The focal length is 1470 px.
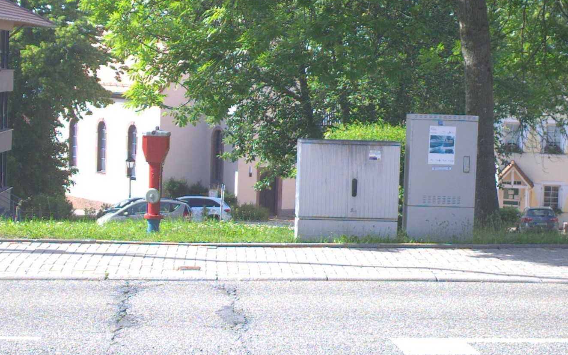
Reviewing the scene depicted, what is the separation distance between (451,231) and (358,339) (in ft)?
20.2

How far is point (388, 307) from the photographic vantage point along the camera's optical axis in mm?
11836

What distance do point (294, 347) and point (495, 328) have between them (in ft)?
6.08

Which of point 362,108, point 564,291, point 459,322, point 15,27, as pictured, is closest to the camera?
point 459,322

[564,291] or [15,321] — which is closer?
[15,321]

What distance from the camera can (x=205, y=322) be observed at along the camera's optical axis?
10869 mm

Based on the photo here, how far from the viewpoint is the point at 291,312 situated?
1148 cm

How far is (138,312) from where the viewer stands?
11.3 m

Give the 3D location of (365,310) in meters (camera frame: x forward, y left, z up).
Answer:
(11.62, -0.65, -1.04)

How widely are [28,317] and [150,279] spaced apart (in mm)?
2345

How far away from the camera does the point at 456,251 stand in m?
15.7

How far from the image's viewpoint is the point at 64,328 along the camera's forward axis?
1054cm

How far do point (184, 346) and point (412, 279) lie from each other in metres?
4.20

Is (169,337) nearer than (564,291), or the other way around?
(169,337)

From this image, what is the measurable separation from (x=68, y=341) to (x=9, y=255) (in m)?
4.88

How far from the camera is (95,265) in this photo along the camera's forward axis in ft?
46.1

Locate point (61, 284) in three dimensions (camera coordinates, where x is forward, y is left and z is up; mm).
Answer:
(13079, 1983, -944)

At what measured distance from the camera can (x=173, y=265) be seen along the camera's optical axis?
46.3 feet

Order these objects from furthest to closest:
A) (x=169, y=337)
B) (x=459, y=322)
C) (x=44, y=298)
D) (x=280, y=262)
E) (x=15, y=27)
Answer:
1. (x=15, y=27)
2. (x=280, y=262)
3. (x=44, y=298)
4. (x=459, y=322)
5. (x=169, y=337)

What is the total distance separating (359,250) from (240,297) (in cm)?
337

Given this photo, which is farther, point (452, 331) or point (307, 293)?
point (307, 293)

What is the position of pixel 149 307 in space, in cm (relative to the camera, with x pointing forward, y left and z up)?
(1167, 107, -103)

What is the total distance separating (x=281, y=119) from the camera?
92.6ft
